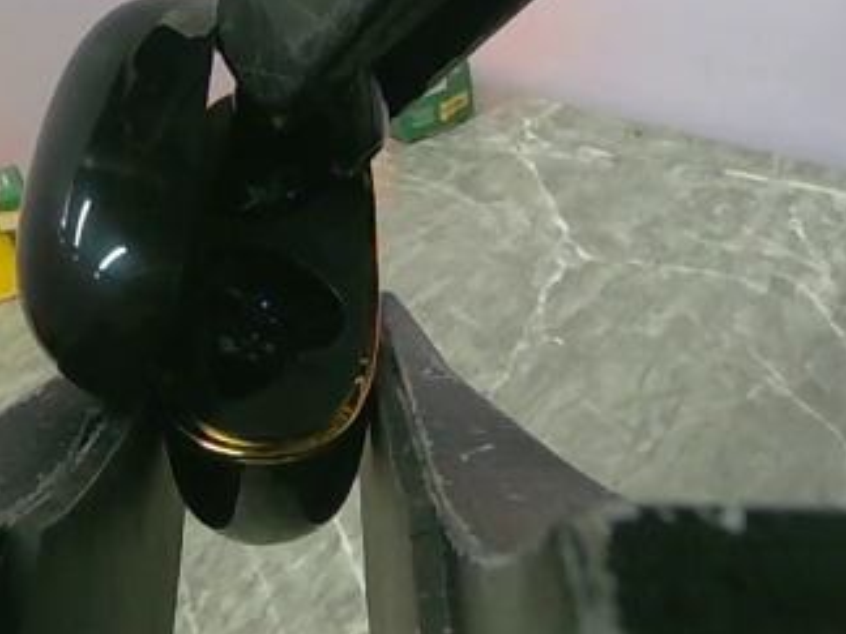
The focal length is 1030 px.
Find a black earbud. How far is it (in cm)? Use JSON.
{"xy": [157, 290], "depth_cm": 9.4}
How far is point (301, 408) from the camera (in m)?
0.105
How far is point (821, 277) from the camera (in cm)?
57.7
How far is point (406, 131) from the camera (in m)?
0.833
